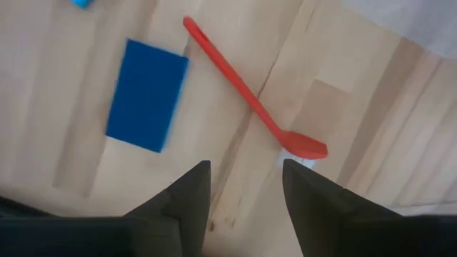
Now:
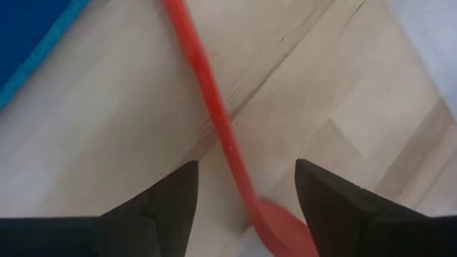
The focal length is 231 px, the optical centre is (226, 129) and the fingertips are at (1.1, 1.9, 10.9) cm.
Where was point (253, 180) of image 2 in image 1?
[278, 123]
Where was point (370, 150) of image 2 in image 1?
[353, 87]
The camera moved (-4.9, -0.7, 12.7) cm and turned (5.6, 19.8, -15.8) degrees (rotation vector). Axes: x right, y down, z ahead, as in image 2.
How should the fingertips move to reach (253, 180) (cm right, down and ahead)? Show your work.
Match in image 1: (278, 123)
Lens distortion: small
Without the rotation = (278, 123) rotated by (-5.6, -19.8, 15.8) degrees = (195, 149)
Disparity in x = 195 - 253 = -58 px
Pixels from centre = 195 - 226 = -31 px
Depth = (focal length · move right - pixels from centre · move ahead) / disparity = (231 · (-4.9) - (-31) · 12.7) / (-58) = (-1131.9 - (-393.7)) / (-58) = -738.2 / (-58) = 12.7 cm
Right of the camera = (x - centre x) · depth / focal length = (253 - 226) · 12.7 / 231 = 1.5 cm
Down from the camera = (y - centre y) · depth / focal length = (180 - 129) · 12.7 / 231 = 2.8 cm
From the fingertips = (right, down, depth) - fingertips = (1.5, 2.8, 12.7) - (1.1, 1.9, 10.9) = (0.4, 0.9, 1.8) cm
If I closed now, would that point be between the fingertips? maybe
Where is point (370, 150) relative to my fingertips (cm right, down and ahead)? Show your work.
Match in image 1: (353, 87)
Lens distortion: small
Without the rotation = (353, 87) rotated by (-5.6, -19.8, 15.8) degrees = (266, 135)
Disparity in x = 266 - 370 = -104 px
Pixels from centre = 266 - 226 = 40 px
Depth = (focal length · move right - pixels from centre · move ahead) / disparity = (231 · (-4.9) - 40 · 12.7) / (-104) = (-1131.9 - 508) / (-104) = -1639.9 / (-104) = 15.8 cm
Right of the camera ≈ 10.0 cm
Down from the camera ≈ 1.5 cm
From the fingertips = (right, down, depth) - fingertips = (10.0, 1.5, 15.8) - (1.1, 1.9, 10.9) = (8.9, -0.4, 4.9) cm
If I closed now, would that point be between the fingertips? no
